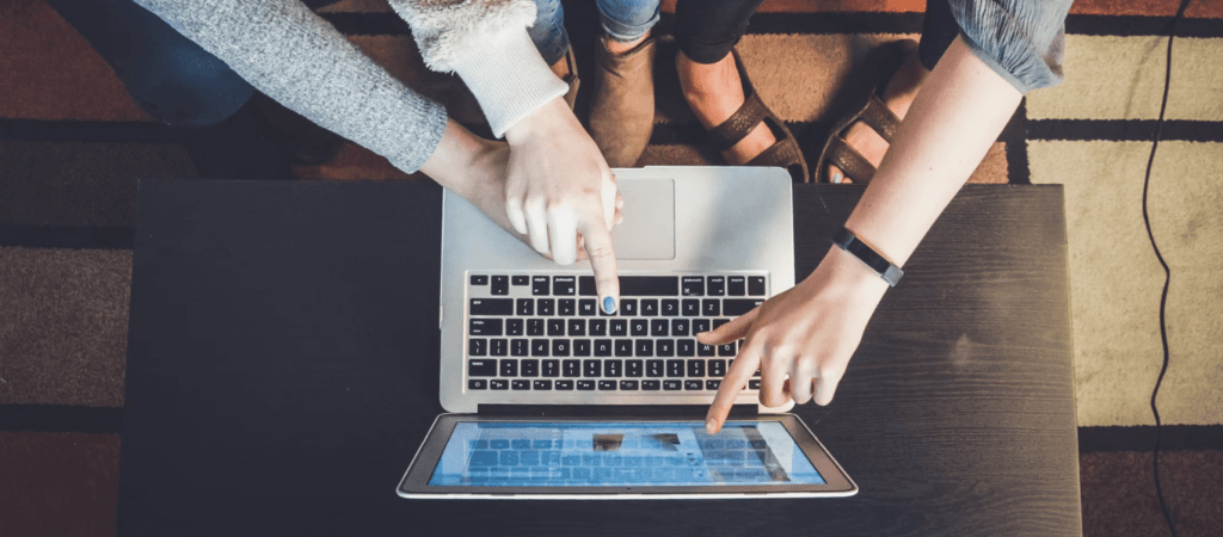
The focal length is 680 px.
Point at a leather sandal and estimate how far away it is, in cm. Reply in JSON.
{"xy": [866, 115], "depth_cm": 91.2}
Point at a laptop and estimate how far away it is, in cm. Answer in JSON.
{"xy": [616, 364], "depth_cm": 58.5}
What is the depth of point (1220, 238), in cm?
99.0
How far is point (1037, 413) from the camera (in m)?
0.58
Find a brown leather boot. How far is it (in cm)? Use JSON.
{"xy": [622, 102], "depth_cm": 86.8}
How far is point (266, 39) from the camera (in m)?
0.51
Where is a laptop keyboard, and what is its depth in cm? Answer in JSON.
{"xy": [601, 341], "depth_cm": 58.4}
